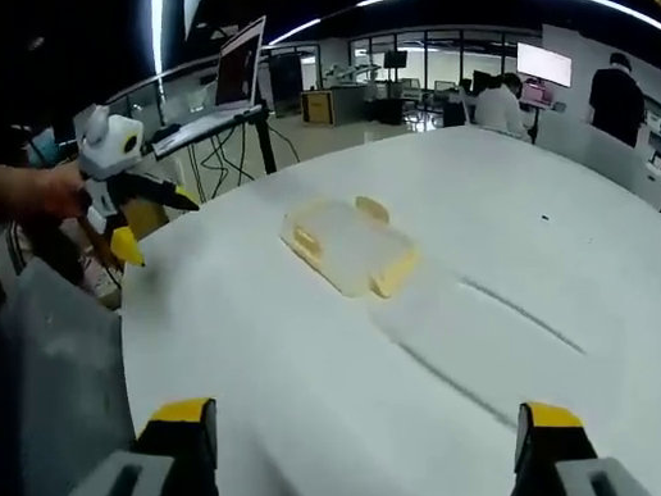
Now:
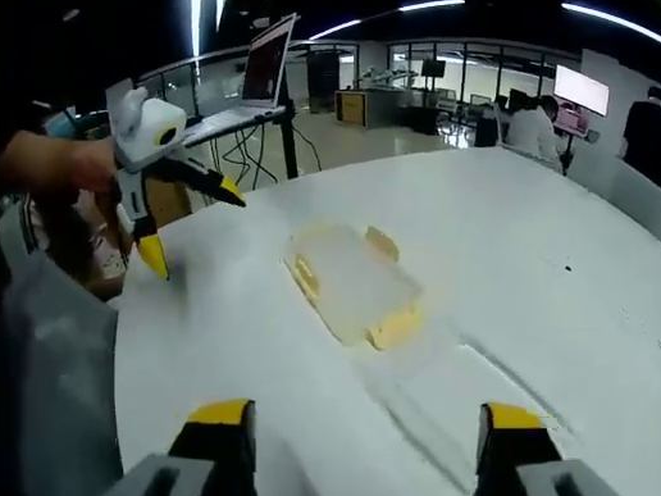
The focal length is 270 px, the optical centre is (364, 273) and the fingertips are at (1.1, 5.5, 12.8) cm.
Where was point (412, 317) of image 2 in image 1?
[410, 266]
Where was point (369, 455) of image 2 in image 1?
[394, 392]
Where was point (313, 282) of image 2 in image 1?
[315, 248]
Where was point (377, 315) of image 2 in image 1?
[378, 268]
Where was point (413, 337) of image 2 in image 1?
[414, 282]
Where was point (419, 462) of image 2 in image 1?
[444, 390]
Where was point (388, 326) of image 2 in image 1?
[390, 275]
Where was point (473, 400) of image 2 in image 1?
[482, 331]
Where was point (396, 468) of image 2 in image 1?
[421, 401]
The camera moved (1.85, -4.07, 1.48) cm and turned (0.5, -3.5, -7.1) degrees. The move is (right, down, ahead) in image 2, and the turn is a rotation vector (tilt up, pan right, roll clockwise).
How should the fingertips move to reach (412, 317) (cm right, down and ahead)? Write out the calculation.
Same point in image 1: (410, 266)
Lens distortion: small
Corrected for the turn = (410, 266) rotated by (-0.5, 3.5, 7.1) degrees = (428, 275)
Shift in y = 275 - 317 = -42 px
Pixels from centre = 275 - 273 = 2 px
Depth = (focal length * move down - pixels from centre * move ahead) / shift = (270 * (-4.07) - 2 * 1.48) / (-42) = (-1098.9 - 2.96) / (-42) = -1101.86 / (-42) = 26.2 cm
Right of the camera = (x - centre x) * depth / focal length = (412 - 364) * 26.2 / 270 = 4.7 cm
Down from the camera = (y - centre y) * depth / focal length = (317 - 273) * 26.2 / 270 = 4.3 cm
From the fingertips = (right, down, depth) - fingertips = (4.7, 4.3, 26.2) - (1.1, 5.5, 12.8) = (3.6, -1.2, 13.4) cm
Between the fingers? no
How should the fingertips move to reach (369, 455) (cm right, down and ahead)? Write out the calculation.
Same point in image 1: (394, 392)
Lens distortion: too large to triangulate
Depth by eye ~ 16.4 cm
Right of the camera ~ 0.4 cm
Down from the camera ~ 13.2 cm
From the fingertips = (right, down, depth) - fingertips = (0.4, 13.2, 16.4) - (1.1, 5.5, 12.8) = (-0.7, 7.7, 3.6) cm
Between the fingers? no
